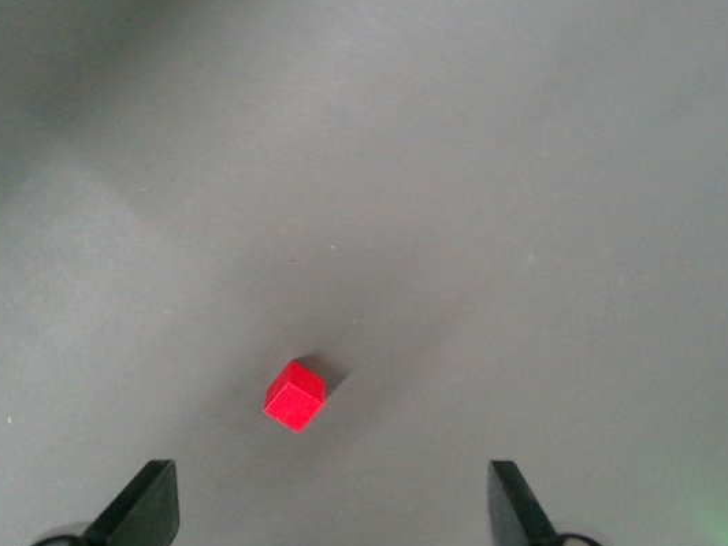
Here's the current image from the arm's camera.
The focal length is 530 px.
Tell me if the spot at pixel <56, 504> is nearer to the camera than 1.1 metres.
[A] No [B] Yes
B

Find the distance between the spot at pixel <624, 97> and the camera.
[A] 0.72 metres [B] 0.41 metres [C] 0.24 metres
B

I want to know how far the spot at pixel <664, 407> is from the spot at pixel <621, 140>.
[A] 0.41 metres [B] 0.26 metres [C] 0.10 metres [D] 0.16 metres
B

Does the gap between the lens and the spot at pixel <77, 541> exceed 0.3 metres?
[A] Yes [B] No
B

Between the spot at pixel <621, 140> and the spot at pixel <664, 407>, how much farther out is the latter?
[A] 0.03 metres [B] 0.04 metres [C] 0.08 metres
C

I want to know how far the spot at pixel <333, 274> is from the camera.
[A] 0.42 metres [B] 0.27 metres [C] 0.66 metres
A

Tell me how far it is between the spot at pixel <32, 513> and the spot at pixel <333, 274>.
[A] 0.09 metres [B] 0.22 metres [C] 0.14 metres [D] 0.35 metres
D

